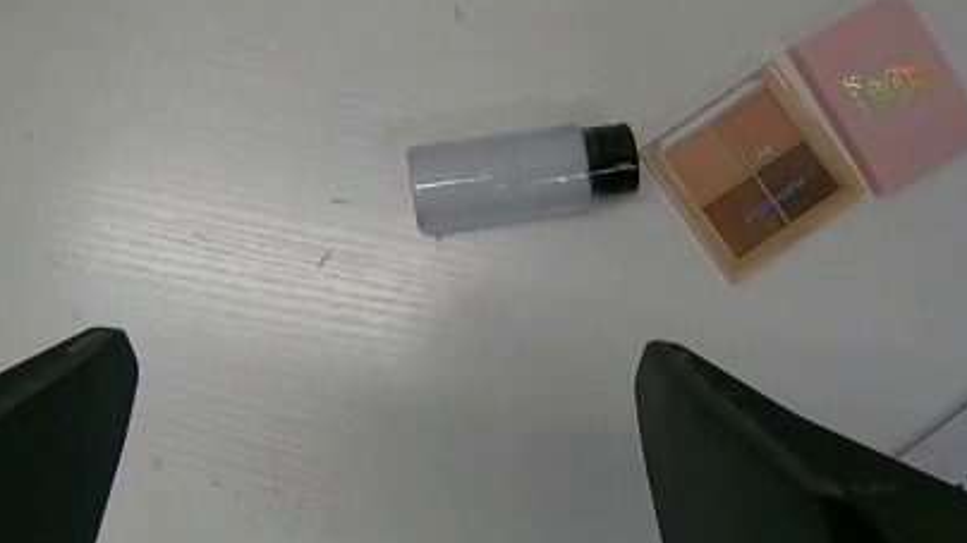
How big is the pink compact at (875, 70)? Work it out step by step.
True size ≈ 7.3 cm
Endpoints: (844, 18), (935, 167)
Size in the image = √((935 − 844)² + (167 − 18)²) = 175 px
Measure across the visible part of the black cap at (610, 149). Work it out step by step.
True size ≈ 2.9 cm
Endpoints: (607, 124), (618, 195)
Size in the image = √((618 − 607)² + (195 − 124)²) = 72 px
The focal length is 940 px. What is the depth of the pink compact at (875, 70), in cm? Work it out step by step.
Distance = focal length × true size ÷ size in the image = 940 × 7.3 ÷ 175 = 39.2 cm
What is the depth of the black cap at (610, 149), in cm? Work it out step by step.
Distance = focal length × true size ÷ size in the image = 940 × 2.9 ÷ 72 = 37.9 cm
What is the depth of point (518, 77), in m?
0.403
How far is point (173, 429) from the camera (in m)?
0.398
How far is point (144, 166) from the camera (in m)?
0.407
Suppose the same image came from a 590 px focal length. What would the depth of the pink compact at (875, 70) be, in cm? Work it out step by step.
Distance = focal length × true size ÷ size in the image = 590 × 7.3 ÷ 175 = 24.6 cm
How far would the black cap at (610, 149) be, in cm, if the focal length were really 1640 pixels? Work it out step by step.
Distance = focal length × true size ÷ size in the image = 1640 × 2.9 ÷ 72 = 66.1 cm
